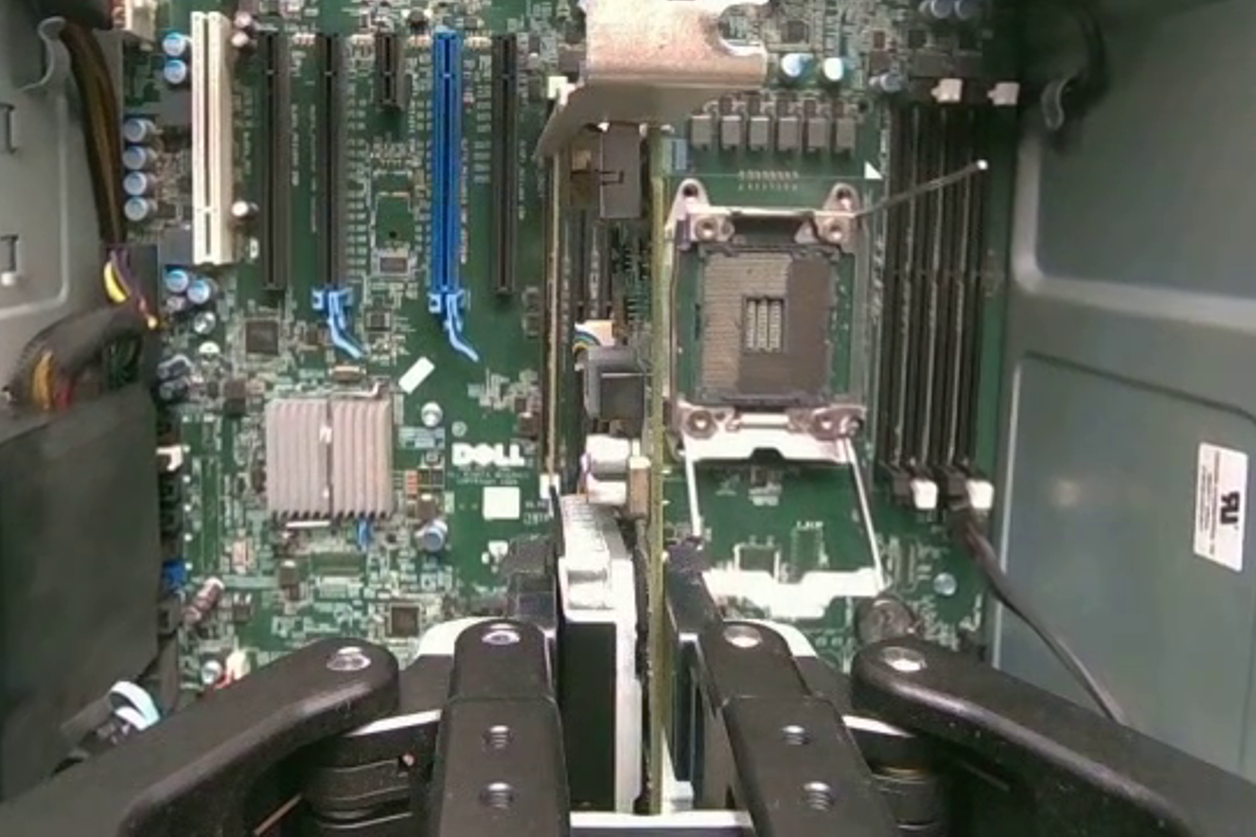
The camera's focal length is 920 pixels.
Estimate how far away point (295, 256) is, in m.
0.327
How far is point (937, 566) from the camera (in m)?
0.345
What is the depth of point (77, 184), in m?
0.305
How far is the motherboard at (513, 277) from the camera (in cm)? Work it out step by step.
Physical size ≈ 30.6 cm
Edges: (160, 292), (1001, 258)
Apparent size = sqrt((1001 - 160)^2 + (292 - 258)^2) = 842 px
Depth = focal length * physical size / apparent size = 920 * 30.6 / 842 = 33.4 cm
